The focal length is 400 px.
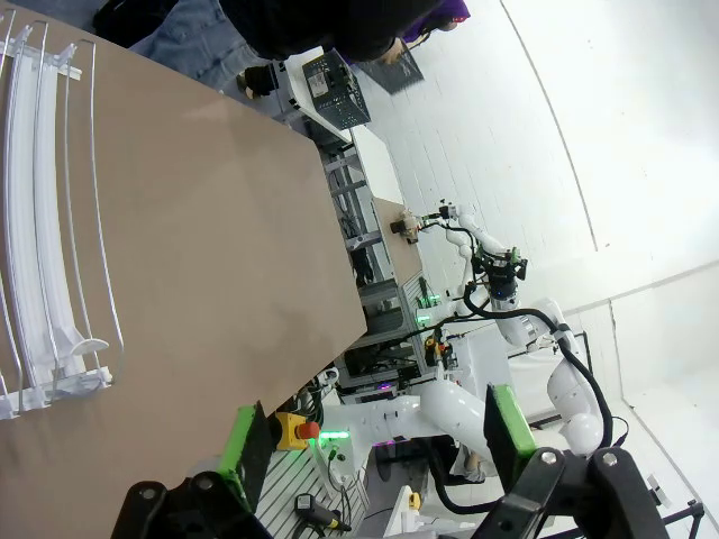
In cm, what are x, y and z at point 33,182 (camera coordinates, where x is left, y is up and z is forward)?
(32.9, 10.7, 29.3)

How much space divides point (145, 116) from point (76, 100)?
0.418 feet

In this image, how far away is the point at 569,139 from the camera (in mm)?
3931

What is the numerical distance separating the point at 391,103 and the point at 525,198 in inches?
75.30

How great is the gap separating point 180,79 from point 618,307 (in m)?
4.683

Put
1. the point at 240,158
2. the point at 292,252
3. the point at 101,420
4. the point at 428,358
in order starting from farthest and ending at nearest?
the point at 428,358 > the point at 292,252 > the point at 240,158 > the point at 101,420

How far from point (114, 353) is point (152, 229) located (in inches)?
6.88

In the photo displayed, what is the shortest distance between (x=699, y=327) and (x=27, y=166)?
17.822ft

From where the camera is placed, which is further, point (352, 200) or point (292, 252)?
point (352, 200)

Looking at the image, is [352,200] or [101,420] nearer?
[101,420]

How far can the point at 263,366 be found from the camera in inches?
25.21

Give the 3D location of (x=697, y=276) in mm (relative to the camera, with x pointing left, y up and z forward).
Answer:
(-3796, 160, 3596)

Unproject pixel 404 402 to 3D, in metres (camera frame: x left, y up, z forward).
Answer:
(-0.091, -0.272, 0.958)

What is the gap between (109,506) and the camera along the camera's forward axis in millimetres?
298

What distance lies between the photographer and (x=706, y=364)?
11.931ft

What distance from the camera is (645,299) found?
152.31 inches

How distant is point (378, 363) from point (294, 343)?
2253 millimetres

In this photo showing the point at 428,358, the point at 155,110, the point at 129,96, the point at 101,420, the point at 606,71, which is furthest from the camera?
the point at 606,71

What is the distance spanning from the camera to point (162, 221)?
487 millimetres

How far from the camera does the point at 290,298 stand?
2.589ft

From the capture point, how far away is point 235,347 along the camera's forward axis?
0.584 m

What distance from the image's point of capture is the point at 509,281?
1.041m

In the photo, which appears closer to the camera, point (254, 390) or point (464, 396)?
point (254, 390)
